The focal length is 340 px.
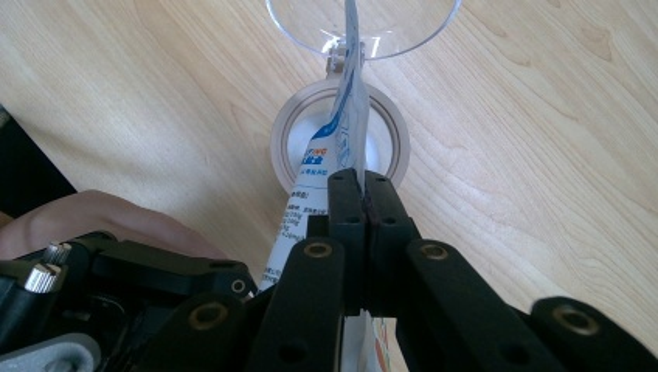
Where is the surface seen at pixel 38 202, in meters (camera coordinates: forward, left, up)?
(0.275, 0.239, -0.014)

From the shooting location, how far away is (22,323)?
0.284 feet

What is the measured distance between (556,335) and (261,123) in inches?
10.02

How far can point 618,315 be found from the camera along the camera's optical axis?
29.4 cm

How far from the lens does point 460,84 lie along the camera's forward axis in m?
0.29

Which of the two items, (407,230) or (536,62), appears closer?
(407,230)

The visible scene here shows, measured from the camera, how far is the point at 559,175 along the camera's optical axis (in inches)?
11.57

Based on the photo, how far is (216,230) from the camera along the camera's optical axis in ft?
0.90

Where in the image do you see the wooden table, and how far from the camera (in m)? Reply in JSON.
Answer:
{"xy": [543, 155], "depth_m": 0.294}

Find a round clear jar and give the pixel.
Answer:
(387, 140)

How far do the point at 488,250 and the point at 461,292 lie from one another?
0.26 meters

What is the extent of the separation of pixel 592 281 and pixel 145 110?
0.41 metres

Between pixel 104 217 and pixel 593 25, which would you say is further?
pixel 593 25

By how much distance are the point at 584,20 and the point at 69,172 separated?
18.09 inches

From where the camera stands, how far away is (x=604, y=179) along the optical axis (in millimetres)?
296

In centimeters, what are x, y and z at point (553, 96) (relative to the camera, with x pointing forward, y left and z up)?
(29.6, -19.9, 7.9)

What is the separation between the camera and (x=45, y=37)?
0.27 metres

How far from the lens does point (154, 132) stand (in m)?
0.27

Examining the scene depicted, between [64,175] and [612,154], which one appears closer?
[64,175]

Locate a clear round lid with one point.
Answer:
(365,27)
